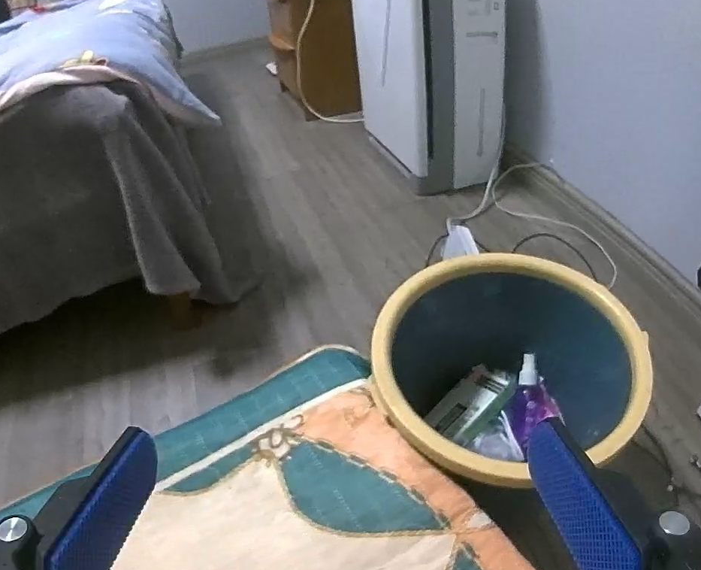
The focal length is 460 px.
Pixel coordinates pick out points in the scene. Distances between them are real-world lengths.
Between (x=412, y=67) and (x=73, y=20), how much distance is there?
3.453 feet

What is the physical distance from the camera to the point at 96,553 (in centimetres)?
7.2

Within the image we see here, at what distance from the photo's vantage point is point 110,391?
2.355 ft

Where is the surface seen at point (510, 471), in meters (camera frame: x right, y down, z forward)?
(0.114, 0.132, 0.297)

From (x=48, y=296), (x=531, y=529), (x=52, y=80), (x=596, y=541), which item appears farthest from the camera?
(x=48, y=296)

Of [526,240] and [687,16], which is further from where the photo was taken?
[526,240]

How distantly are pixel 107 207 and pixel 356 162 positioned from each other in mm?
782

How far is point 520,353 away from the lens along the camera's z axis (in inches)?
20.99

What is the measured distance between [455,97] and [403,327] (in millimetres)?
713

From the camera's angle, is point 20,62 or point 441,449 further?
point 20,62

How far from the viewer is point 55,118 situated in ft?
1.782

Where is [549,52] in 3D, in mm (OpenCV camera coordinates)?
(434, -510, 854)

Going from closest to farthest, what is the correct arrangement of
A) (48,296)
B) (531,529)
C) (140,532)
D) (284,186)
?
1. (140,532)
2. (531,529)
3. (48,296)
4. (284,186)

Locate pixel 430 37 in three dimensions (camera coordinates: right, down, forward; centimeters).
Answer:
(16.5, -51.2, 85.4)

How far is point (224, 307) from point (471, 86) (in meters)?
0.713

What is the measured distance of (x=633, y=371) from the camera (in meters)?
0.357

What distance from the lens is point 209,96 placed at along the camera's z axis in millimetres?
1961

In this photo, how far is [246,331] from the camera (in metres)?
0.804

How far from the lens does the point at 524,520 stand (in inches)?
19.54

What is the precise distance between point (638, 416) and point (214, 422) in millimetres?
357

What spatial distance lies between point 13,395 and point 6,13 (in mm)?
2714

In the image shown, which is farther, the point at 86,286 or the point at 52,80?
the point at 86,286

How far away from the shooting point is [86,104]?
0.552 m
